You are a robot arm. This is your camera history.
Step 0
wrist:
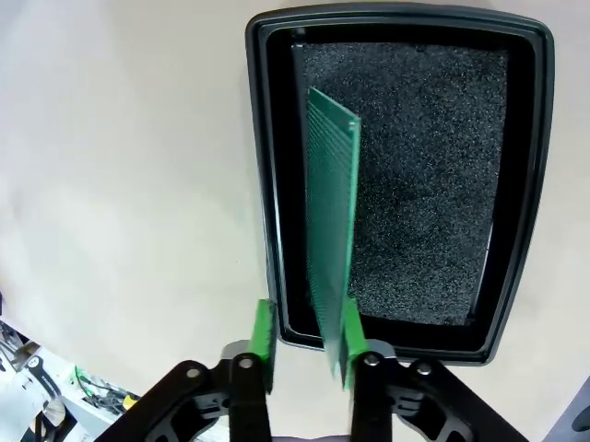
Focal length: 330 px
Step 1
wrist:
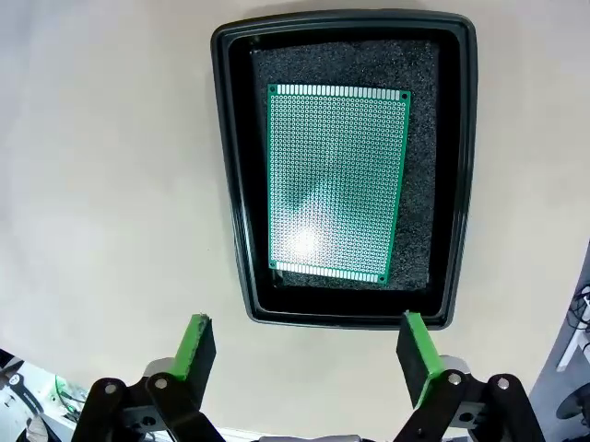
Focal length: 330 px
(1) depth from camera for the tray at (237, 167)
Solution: 0.189 m, roughly.
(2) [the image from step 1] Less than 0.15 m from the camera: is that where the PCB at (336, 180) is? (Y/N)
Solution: N.
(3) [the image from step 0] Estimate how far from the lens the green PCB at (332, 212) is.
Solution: It's about 0.141 m away.
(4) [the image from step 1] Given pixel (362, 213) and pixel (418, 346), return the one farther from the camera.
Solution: It would be pixel (362, 213).
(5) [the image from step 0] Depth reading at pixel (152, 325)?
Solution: I'd say 0.296 m.
